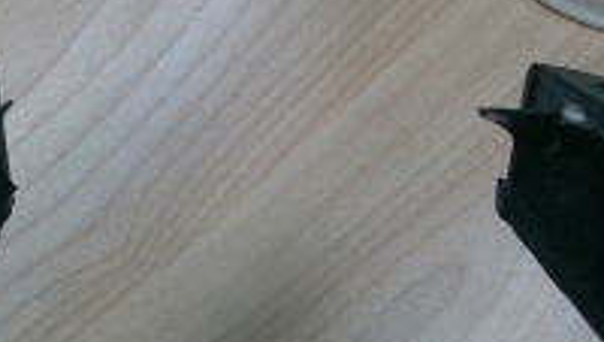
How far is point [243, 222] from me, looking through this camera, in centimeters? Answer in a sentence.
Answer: Point [243, 222] appears at a camera distance of 16.4 centimetres.
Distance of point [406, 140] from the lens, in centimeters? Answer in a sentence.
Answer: From where the picture was taken, point [406, 140] is about 17.7 centimetres away.
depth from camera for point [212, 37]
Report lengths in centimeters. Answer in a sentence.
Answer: Point [212, 37] is at a depth of 17.9 centimetres.
